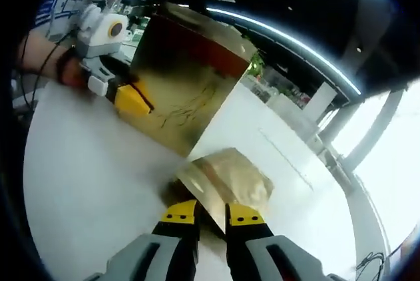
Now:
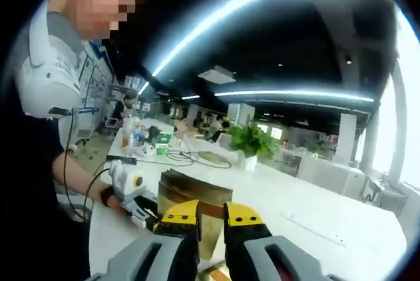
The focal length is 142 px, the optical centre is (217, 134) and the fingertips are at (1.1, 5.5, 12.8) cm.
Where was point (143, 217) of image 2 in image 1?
[106, 76]
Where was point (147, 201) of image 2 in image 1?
[117, 62]
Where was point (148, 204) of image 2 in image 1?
[117, 66]
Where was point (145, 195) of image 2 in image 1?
[116, 56]
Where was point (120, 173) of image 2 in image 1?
[94, 18]
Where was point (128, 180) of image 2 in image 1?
[102, 25]
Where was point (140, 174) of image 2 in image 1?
[120, 21]
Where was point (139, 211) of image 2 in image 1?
[102, 70]
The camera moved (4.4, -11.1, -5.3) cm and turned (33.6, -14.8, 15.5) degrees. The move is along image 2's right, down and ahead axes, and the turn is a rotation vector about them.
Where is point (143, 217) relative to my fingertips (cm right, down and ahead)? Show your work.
Same point in image 1: (106, 76)
Lens distortion: too large to triangulate
Depth by eye ≈ 21.4 cm
Right of the camera ≈ -14.4 cm
Down from the camera ≈ 16.0 cm
Offset = (right, down, depth) - fingertips = (-14.4, 16.0, 21.4) - (1.1, 5.5, 12.8) = (-15.5, 10.5, 8.6) cm
Between the fingers? no
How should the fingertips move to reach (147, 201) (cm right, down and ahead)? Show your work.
Same point in image 1: (117, 62)
Lens distortion: too large to triangulate
Depth by eye ≈ 26.7 cm
Right of the camera ≈ -15.8 cm
Down from the camera ≈ 15.0 cm
Offset = (right, down, depth) - fingertips = (-15.8, 15.0, 26.7) - (1.1, 5.5, 12.8) = (-16.9, 9.5, 13.9) cm
Between the fingers? no
